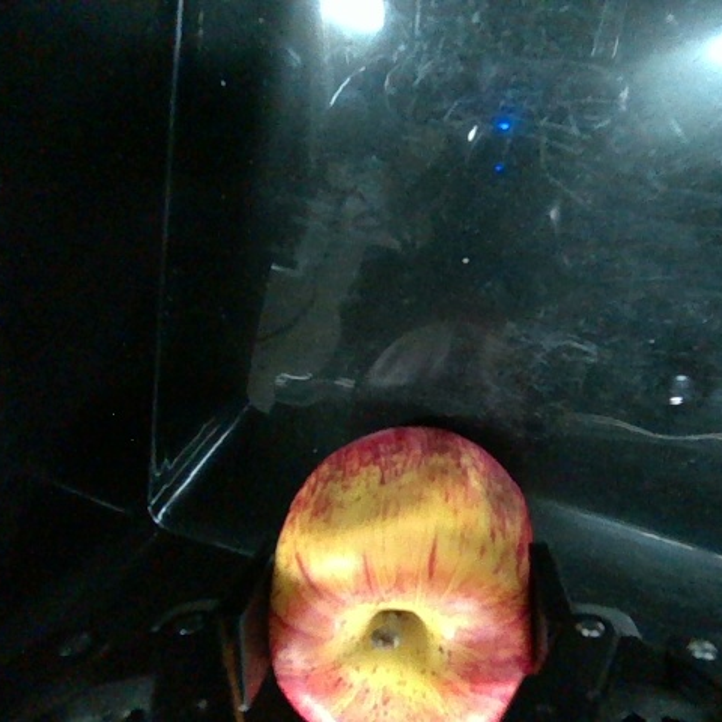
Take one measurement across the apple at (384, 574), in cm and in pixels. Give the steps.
Real size ≈ 5.8 cm
Endpoints: (273, 574), (528, 574)
Size in pixels = 528 - 273 = 255 px
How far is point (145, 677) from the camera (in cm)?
10.1
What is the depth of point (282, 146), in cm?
14.7
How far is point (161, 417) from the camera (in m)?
0.189
